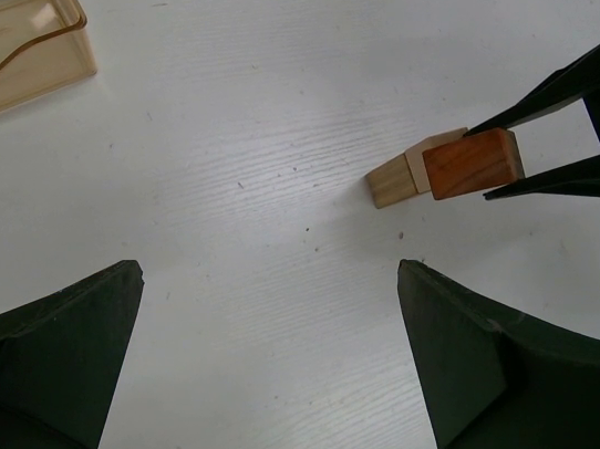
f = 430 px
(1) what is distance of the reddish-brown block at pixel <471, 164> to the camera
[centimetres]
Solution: ~24.1 cm
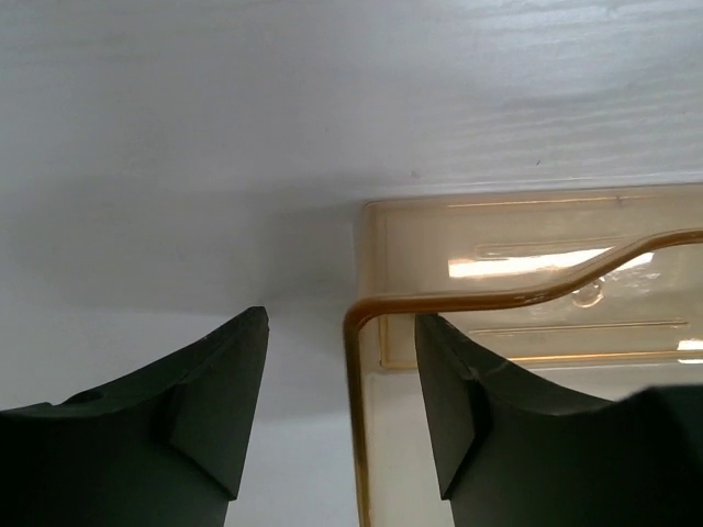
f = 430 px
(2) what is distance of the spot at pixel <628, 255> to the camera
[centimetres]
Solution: ~14.1 cm
